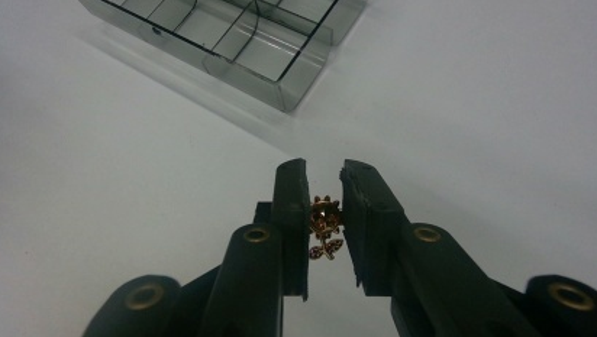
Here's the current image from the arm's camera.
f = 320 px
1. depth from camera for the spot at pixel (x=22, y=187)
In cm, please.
around 21.2 centimetres
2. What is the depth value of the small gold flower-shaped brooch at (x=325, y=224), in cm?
around 8.9 centimetres
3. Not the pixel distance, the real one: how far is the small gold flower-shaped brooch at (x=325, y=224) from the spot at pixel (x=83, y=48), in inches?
around 10.4 inches
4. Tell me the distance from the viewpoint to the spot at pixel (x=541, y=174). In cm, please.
around 18.3 centimetres
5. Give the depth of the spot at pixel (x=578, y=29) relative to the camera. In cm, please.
around 21.0 centimetres
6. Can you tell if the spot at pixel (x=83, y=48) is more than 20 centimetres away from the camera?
yep
